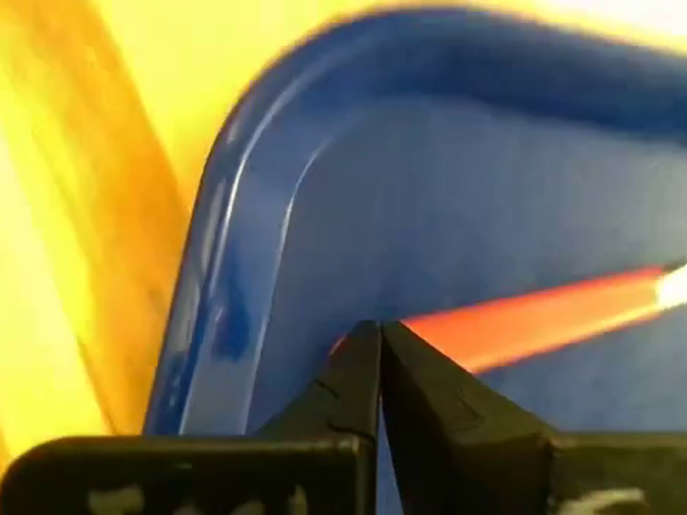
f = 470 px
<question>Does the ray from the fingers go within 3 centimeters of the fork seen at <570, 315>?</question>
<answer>no</answer>
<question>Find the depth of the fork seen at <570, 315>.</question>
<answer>approx. 14 centimeters</answer>
